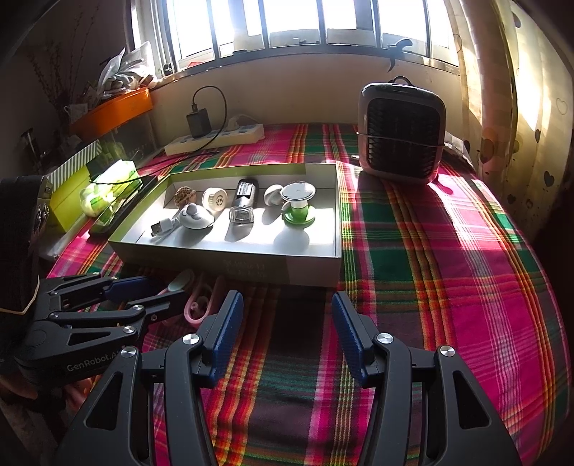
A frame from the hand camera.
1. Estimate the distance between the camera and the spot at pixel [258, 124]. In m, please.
0.460 metres from the camera.
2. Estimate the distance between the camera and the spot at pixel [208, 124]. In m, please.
0.473 metres from the camera.
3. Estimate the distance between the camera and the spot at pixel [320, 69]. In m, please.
0.413 metres from the camera.
